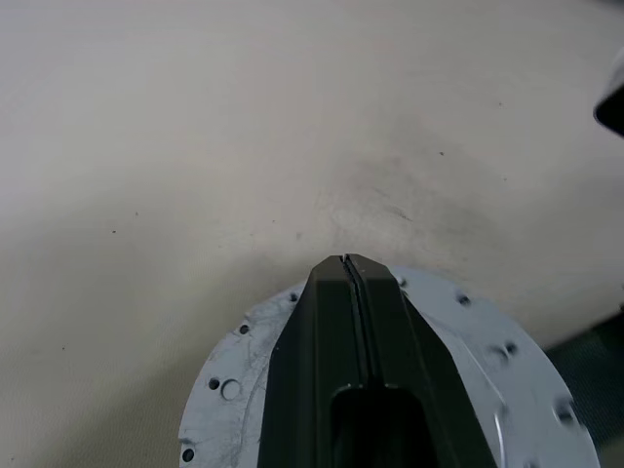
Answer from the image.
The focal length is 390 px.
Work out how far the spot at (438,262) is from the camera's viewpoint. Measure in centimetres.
16.1 centimetres.
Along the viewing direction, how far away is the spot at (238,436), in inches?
3.4 inches.
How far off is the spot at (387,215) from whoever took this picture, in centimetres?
17.1 centimetres.
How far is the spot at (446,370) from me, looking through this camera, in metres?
0.061 metres.
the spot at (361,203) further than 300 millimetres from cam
No.
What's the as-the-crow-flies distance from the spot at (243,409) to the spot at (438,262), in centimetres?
10.4 centimetres.
